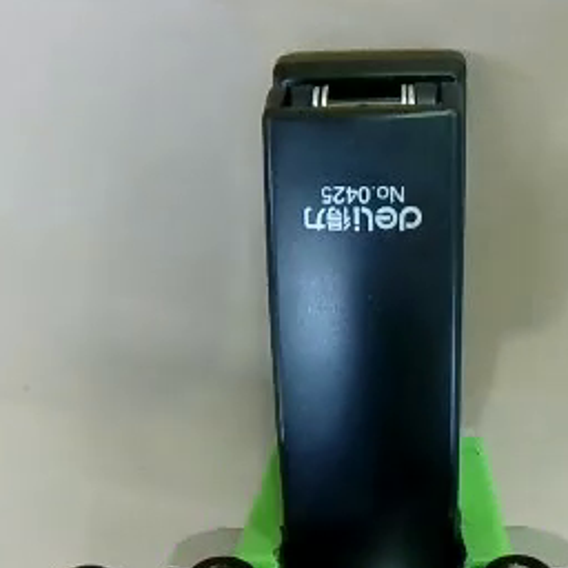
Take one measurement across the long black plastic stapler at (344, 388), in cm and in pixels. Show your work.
Real span ≈ 2.5 cm
Endpoints: (274, 388), (460, 388)
Span in the image = 460 − 274 = 186 px
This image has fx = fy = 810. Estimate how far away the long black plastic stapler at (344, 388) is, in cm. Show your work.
Distance = focal length × real span / span in the image = 810 × 2.5 / 186 = 10.9 cm
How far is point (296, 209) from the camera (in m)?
0.100
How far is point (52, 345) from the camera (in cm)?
17.0
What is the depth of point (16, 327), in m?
0.169
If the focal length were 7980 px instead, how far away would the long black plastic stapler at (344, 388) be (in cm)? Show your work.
Distance = focal length × real span / span in the image = 7980 × 2.5 / 186 = 107.3 cm
